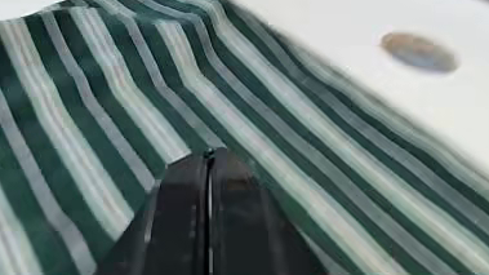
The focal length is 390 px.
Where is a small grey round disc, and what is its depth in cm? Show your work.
Pixel: (417, 53)
Opposite edges: (383, 38), (457, 66)
Size in pixels = √((457 − 383)² + (66 − 38)²) = 79 px
True size ≈ 5.4 cm
Distance = focal length × true size / size in pixels = 390 × 5.4 / 79 = 26.7 cm
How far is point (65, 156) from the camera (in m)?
0.172
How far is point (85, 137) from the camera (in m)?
0.181
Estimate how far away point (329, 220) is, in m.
0.175
